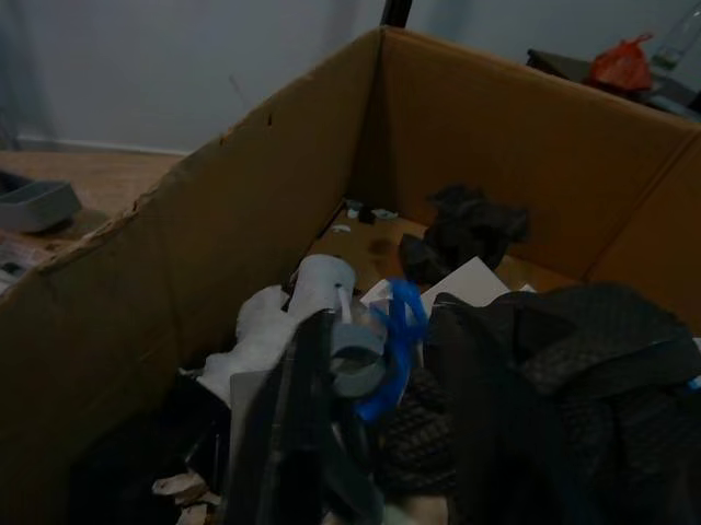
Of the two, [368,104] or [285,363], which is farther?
[368,104]

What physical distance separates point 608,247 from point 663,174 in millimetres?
67

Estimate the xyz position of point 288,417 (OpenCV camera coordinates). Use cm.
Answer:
(-1.0, 2.7, 7.4)

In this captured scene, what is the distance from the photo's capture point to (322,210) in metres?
0.341

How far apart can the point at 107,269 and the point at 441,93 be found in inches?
10.55

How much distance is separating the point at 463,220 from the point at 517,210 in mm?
41

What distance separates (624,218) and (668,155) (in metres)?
0.052

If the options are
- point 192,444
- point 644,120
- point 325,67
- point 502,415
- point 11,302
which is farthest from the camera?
point 644,120

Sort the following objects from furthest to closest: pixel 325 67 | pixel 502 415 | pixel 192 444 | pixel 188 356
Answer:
pixel 325 67
pixel 188 356
pixel 192 444
pixel 502 415

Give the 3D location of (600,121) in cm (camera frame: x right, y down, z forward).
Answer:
(17.5, -9.5, 31.0)

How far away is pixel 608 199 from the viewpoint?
334 mm

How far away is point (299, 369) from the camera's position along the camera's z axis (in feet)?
0.279

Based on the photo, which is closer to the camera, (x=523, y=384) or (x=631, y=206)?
(x=523, y=384)

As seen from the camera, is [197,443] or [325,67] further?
[325,67]

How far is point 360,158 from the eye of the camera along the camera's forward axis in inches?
14.70

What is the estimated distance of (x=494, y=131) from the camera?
1.069ft

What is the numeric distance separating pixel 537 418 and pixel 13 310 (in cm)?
11.8

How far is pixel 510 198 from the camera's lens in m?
0.348

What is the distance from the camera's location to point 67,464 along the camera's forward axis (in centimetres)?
14.7

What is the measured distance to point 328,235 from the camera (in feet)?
1.191

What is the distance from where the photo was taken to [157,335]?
0.573 feet

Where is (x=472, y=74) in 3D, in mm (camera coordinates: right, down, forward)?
(86, -129, 312)

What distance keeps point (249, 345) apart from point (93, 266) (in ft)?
0.230
